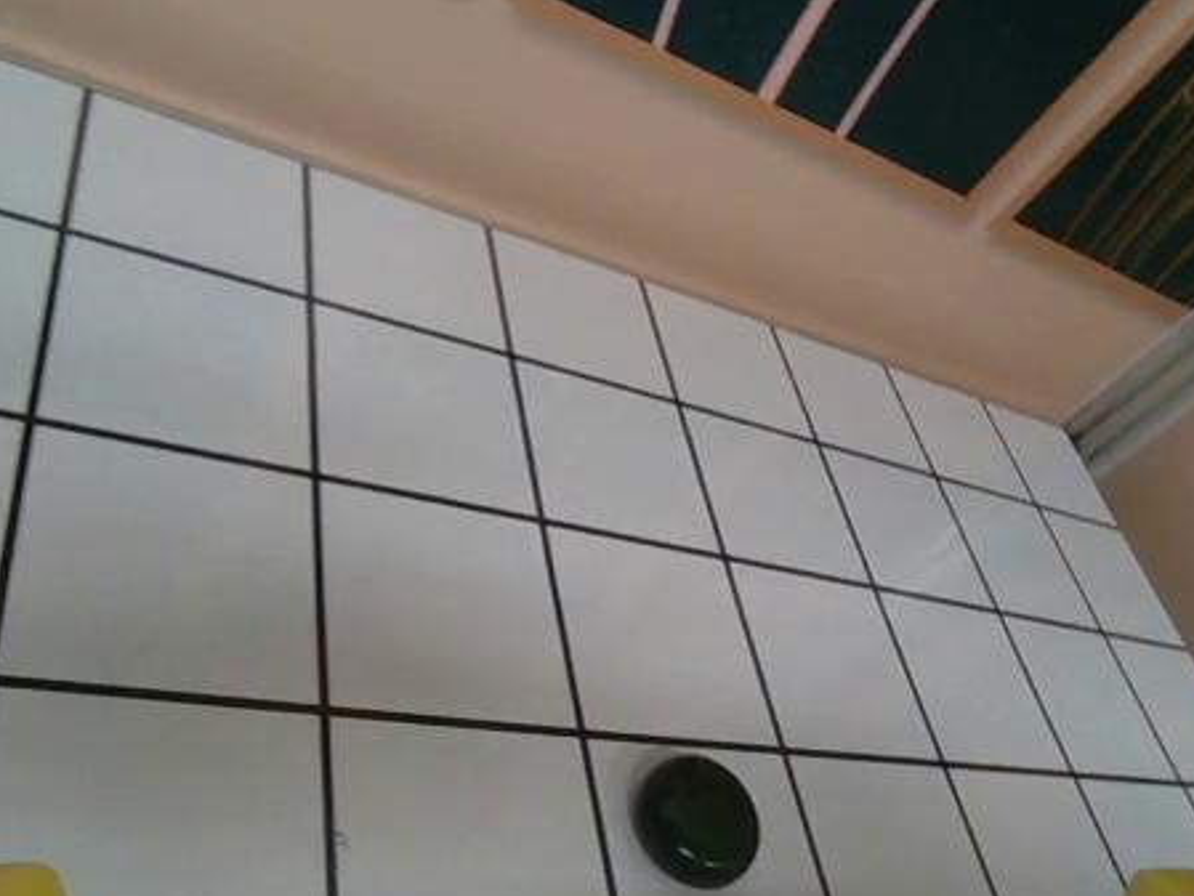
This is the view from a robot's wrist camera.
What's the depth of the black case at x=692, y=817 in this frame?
37.4 centimetres
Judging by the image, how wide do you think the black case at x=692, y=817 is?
4.8 centimetres
